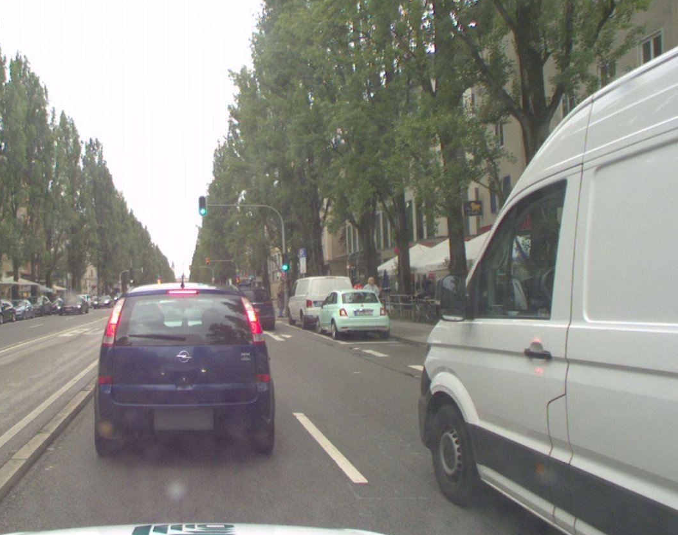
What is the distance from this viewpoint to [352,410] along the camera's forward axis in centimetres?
804

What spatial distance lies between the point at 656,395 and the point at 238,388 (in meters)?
3.38

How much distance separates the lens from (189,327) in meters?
5.69

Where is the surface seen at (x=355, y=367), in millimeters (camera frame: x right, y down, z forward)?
(192, 1884, 12296)

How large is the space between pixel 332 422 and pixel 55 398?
3.62 meters

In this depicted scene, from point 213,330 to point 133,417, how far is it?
106 cm

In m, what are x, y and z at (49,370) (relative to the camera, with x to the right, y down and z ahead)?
(-5.26, 1.86, 10.45)

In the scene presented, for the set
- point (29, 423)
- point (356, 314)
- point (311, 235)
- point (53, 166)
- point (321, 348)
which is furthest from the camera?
point (53, 166)

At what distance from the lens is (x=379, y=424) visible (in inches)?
283

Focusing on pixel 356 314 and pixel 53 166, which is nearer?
pixel 356 314

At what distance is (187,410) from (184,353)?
0.48 metres

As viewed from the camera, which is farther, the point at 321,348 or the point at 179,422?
the point at 321,348

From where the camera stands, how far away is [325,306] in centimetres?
2039

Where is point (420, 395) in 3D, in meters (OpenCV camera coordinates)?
(0.59, 1.03, 5.38)

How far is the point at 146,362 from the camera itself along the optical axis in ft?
16.9

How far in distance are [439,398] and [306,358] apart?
28.4ft

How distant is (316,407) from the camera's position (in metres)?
8.09

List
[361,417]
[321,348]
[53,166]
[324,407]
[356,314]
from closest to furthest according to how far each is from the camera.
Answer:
[361,417] → [324,407] → [321,348] → [356,314] → [53,166]

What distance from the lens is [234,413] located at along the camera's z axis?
5.34m

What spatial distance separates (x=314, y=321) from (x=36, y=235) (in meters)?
45.4

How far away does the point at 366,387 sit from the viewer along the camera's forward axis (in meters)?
9.77

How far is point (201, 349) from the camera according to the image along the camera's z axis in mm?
5302
